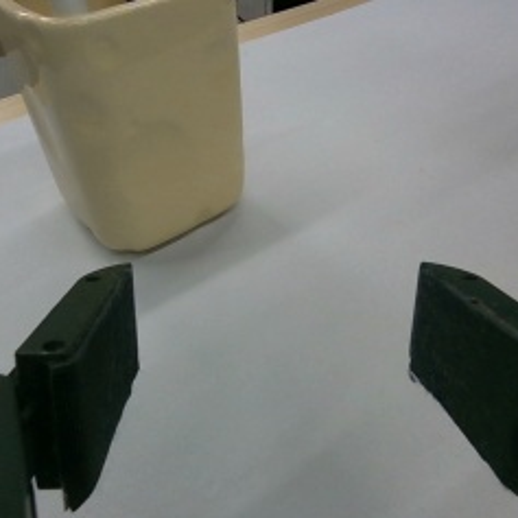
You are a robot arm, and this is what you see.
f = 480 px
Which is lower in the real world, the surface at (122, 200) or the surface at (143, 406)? The surface at (143, 406)
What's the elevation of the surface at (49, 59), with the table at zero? ~100 millimeters
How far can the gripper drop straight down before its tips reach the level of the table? ~75 millimeters
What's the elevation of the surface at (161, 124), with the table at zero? ~69 millimeters
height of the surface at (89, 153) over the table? ~63 millimeters
